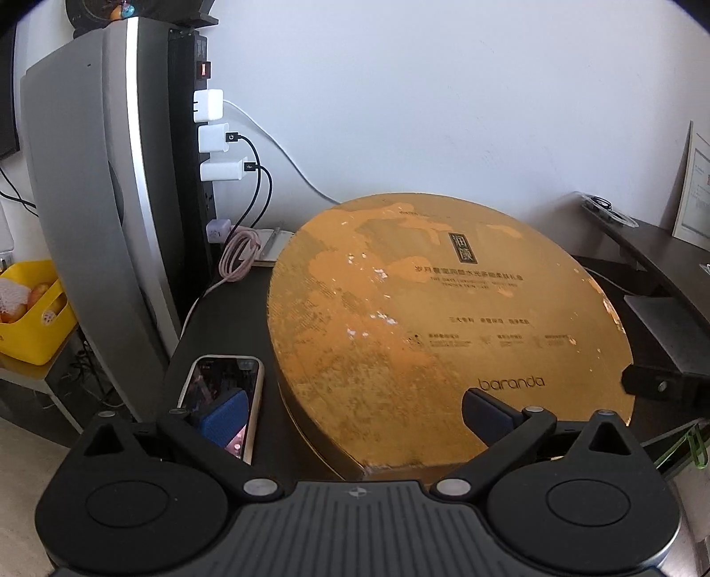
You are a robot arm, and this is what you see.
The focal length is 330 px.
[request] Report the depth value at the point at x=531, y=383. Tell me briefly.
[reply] Depth: 21.0 cm.
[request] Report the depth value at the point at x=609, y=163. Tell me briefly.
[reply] Depth: 52.8 cm.
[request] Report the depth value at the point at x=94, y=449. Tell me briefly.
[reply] Depth: 6.3 cm.
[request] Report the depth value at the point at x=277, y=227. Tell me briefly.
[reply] Depth: 56.6 cm.
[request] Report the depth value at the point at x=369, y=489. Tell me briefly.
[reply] Depth: 5.9 cm.
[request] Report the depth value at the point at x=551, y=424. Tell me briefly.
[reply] Depth: 8.4 cm.
